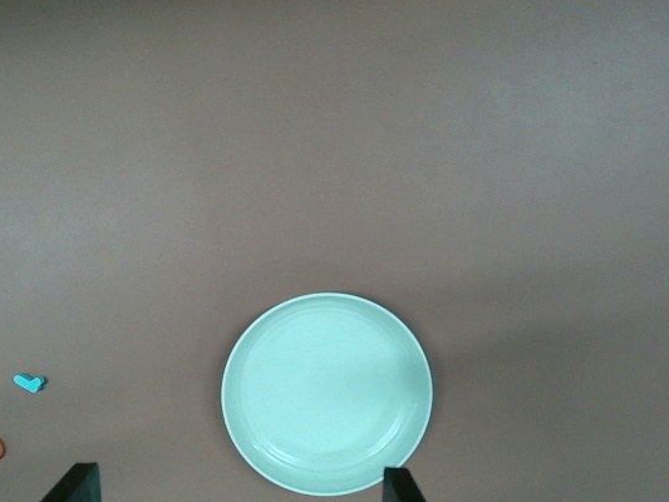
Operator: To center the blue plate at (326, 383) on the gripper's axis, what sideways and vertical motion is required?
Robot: 6.1 cm right; 5.6 cm down
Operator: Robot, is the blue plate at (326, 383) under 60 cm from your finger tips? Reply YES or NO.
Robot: YES
